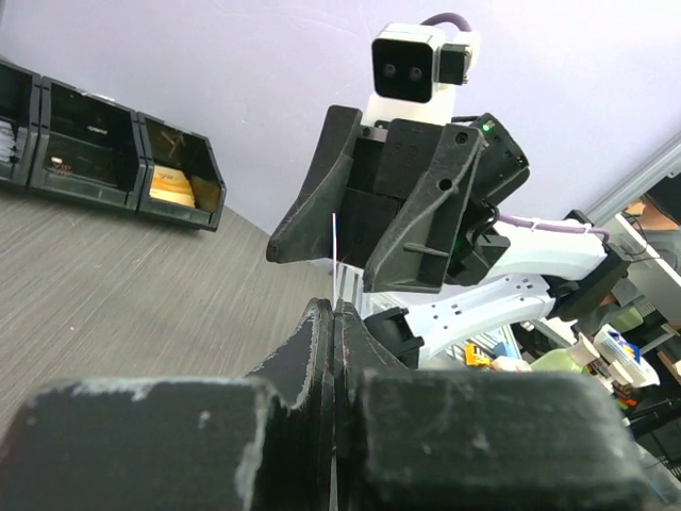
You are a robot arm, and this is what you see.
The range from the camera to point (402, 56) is 265 mm.
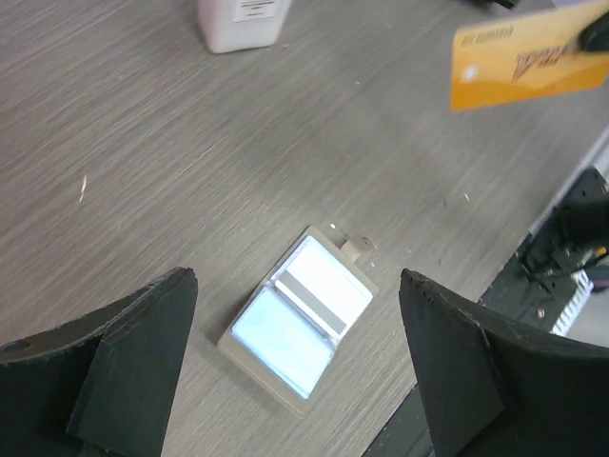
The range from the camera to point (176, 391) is 331 mm.
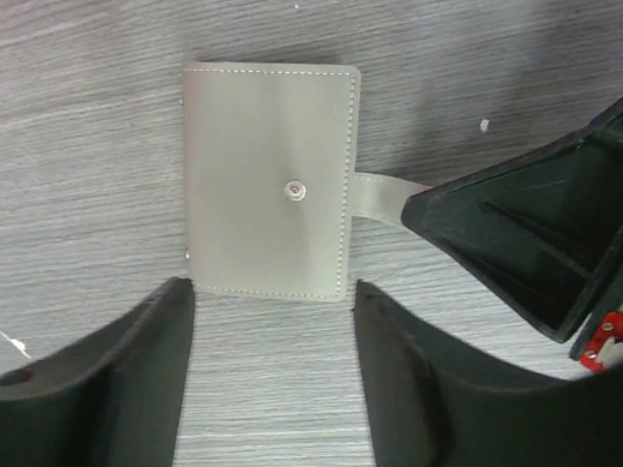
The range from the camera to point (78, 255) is 244 mm.
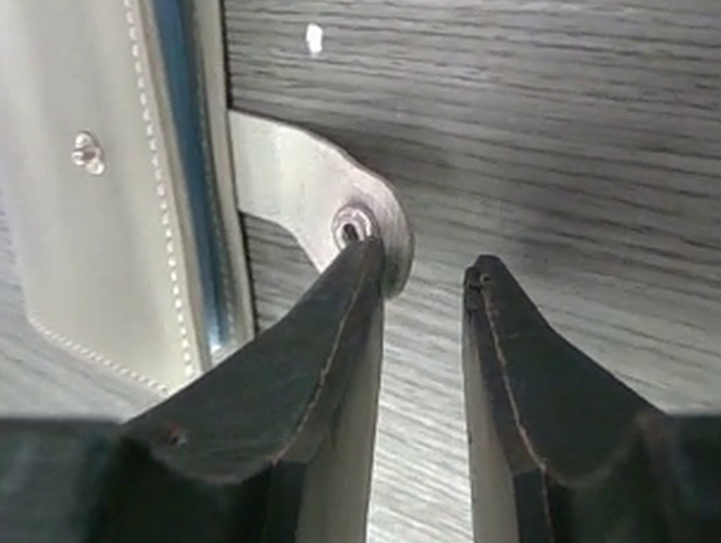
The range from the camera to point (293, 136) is 173 mm.
